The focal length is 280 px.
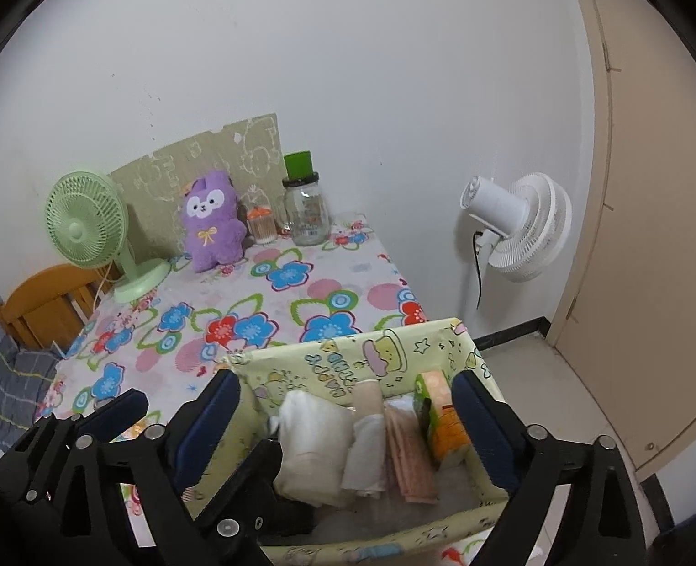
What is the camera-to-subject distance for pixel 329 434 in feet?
0.61

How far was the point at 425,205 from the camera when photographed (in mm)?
727

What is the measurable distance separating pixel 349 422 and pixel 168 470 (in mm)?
176

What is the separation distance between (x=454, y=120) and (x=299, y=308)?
2.001ft

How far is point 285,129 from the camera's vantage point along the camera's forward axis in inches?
22.22

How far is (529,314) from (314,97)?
1198 millimetres

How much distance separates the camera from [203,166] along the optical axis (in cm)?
56.7

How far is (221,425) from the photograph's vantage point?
8.5cm

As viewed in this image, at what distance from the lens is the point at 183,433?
0.07 metres

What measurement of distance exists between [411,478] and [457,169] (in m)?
0.73

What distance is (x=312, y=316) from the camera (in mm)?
390

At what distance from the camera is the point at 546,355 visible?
107.3 centimetres

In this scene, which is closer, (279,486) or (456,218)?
(279,486)

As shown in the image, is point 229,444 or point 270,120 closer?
point 229,444

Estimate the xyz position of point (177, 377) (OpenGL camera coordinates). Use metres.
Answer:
(-0.230, -0.125, -0.313)

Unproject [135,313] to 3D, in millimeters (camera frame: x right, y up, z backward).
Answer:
(-439, -57, -458)

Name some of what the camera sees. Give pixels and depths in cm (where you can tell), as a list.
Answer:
- orange-green packet (443, 417): 17.8 cm
- rolled beige cloth (370, 444): 18.1 cm
- yellow cartoon-print storage box (338, 362): 21.5 cm
- white fan (516, 225): 57.3 cm
- door (644, 211)
